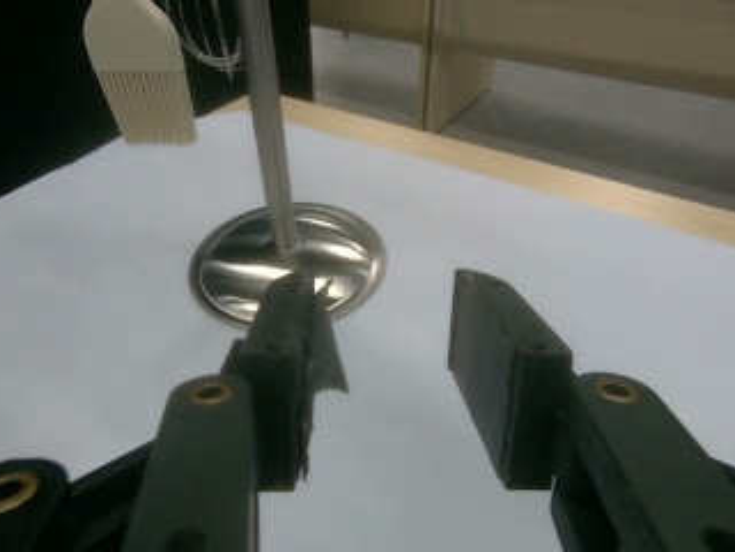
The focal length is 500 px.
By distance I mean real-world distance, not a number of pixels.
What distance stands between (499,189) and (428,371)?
0.697ft

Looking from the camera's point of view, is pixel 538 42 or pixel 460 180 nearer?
pixel 460 180

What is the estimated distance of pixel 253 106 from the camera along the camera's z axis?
0.292 m

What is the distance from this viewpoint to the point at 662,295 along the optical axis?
0.350 m

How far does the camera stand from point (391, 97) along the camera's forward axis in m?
1.925

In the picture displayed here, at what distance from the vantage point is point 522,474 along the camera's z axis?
8.1 centimetres

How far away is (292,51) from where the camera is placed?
3.999 feet

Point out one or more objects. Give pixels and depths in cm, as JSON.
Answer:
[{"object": "cream brush", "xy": [141, 70], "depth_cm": 16.3}, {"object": "pole", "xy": [267, 113], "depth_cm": 29.2}]

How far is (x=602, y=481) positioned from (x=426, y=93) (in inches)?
70.06

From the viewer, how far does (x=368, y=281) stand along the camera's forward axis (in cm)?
35.1

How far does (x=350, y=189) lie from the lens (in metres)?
0.445

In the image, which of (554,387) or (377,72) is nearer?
(554,387)

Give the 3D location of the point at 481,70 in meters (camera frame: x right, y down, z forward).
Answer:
(0.441, -0.803, 1.971)

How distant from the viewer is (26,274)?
0.356 metres

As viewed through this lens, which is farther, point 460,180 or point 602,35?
point 602,35

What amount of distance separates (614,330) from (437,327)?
4.43 inches

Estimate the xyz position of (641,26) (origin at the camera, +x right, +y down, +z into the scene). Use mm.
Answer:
(692, -631, 1297)

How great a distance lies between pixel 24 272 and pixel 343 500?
295 mm
